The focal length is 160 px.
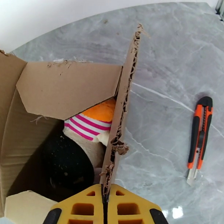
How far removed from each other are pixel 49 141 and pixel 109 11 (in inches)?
14.31

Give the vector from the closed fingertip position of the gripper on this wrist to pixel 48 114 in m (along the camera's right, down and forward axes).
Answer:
(-0.060, -0.048, 0.056)

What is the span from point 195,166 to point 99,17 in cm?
43.0

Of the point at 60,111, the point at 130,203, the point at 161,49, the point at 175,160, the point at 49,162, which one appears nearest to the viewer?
the point at 130,203

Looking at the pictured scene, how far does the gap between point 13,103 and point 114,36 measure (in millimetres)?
277

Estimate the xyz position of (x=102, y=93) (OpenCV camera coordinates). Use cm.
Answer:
(-0.9, -1.6, 14.0)

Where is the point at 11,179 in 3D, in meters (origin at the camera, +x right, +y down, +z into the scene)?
(-0.142, 0.097, 0.168)

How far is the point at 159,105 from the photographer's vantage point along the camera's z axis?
0.972ft

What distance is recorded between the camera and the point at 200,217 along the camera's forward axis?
23.0 cm

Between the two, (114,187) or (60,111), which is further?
(60,111)

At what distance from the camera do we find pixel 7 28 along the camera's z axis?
12.38 inches

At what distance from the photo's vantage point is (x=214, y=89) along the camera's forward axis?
27.7 centimetres

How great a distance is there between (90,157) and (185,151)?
18.3 centimetres

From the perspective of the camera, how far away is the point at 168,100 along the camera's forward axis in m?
0.294

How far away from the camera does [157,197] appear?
26.2 cm

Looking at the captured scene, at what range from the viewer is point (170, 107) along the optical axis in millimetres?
291

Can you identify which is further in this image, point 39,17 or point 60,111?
point 39,17

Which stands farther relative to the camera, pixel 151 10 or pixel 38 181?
pixel 151 10

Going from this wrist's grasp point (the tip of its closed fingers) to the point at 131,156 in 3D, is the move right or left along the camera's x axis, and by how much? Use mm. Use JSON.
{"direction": "right", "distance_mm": 41}

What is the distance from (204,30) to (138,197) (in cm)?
41.9

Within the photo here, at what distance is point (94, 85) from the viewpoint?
0.144 m

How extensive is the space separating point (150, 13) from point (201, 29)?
0.144 meters

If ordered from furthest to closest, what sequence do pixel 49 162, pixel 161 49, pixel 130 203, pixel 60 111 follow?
pixel 161 49 → pixel 49 162 → pixel 60 111 → pixel 130 203

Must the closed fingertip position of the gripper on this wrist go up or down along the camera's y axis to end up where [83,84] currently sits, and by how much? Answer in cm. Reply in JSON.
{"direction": "up", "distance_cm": 7.6}

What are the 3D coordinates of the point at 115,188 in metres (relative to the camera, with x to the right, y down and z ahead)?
(0.002, 0.043, 0.081)

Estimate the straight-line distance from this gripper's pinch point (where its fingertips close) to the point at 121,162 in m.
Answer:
0.207

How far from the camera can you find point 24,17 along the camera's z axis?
0.305 meters
